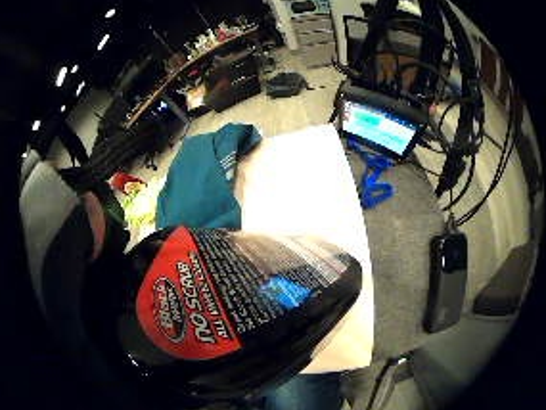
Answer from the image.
**Question:** What is the distance between the camera and point 386,171, in cm?
**Answer:** 19.2 cm

**Question:** Which one's nearer, point 330,96 or point 341,165?
**Answer:** point 341,165

**Question:** From the camera's point of view, is point 389,315 or point 184,144 farther away?
**Answer:** point 184,144

**Question:** Compute the norm of the vector from point 184,144 to point 330,96. Report lengths in cm.
**Answer:** 124.5 cm

**Question:** So how far away from us is point 217,169 in this picture, in cm?
**Answer:** 24.0 cm

**Question:** Guess how far point 349,204 is from the lens. Report lengths in cm.
**Answer:** 19.2 cm

**Question:** I need the actual distance from point 386,171 to point 349,204, not the on-screen one. Report lengths in cm.
**Answer:** 9.1 cm

